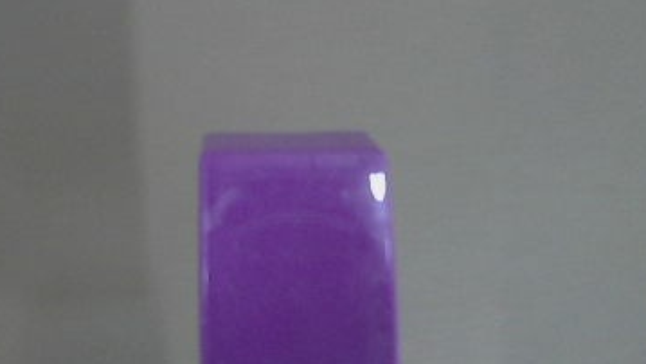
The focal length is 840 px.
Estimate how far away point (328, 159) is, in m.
0.14
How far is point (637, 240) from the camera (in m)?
0.23
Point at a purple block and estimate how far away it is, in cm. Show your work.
Pixel: (297, 254)
Endpoints: (202, 340), (395, 338)
Size in the image = √((395 − 202)² + (340 − 338)²) = 193 px
Actual size ≈ 3.0 cm
Distance from the camera = focal length × actual size ÷ size in the image = 840 × 3.0 ÷ 193 = 13.1 cm
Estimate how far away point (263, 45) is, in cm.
21.7
